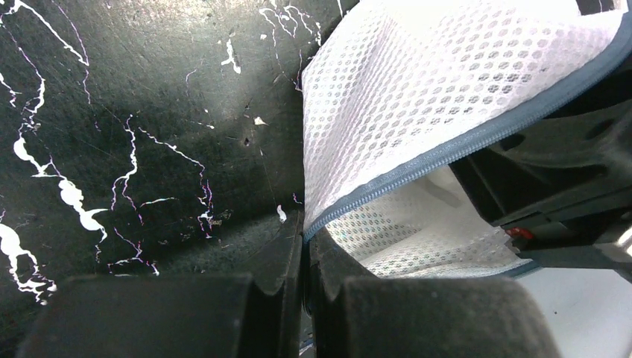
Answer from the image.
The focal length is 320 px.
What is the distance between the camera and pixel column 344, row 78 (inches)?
5.9
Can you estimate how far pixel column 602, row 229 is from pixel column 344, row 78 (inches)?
4.4
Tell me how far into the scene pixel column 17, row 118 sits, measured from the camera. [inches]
5.3
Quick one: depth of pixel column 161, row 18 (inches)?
5.7
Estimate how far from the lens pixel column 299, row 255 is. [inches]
3.8
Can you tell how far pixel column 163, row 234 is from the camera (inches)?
6.9
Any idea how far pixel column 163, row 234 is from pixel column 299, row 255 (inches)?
4.3
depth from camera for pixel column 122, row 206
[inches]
6.4
